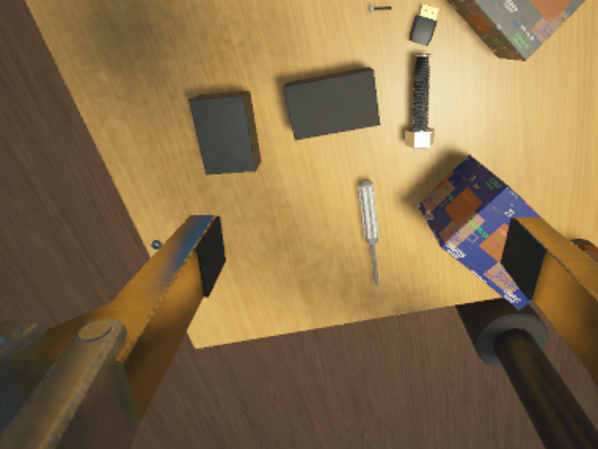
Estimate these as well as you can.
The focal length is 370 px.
Q1. Measure the plug at x=424, y=25 to the box at x=333, y=102, straight line. I need it in mm. Reply in plain English.
A1. About 104 millimeters.

Q2. Measure the screwdriver at x=369, y=219 to the bolt at x=419, y=105, straight line. I need it in mm. Reply in plain English.
A2. About 124 millimeters.

Q3. Measure the spot at pixel x=233, y=391 to the spot at pixel x=441, y=394, straight line. I need it in mm. Reply in plain English.
A3. About 973 millimeters.

